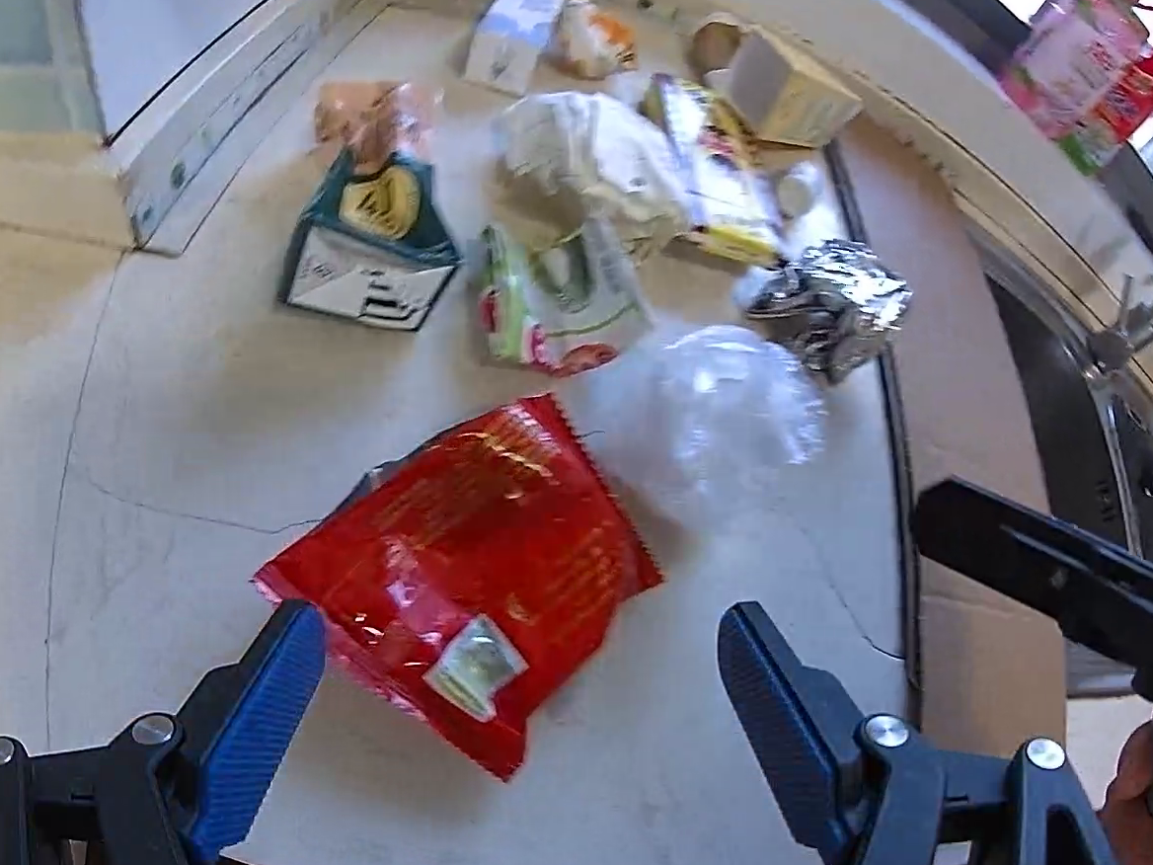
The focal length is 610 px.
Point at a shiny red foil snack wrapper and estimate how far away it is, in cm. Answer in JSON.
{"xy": [460, 566], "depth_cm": 15.4}
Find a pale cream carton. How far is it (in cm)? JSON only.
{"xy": [786, 89], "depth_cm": 27.8}
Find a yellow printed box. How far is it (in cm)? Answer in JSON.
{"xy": [726, 185], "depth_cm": 26.6}
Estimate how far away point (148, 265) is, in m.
0.192
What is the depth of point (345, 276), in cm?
18.4
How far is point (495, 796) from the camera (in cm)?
15.3
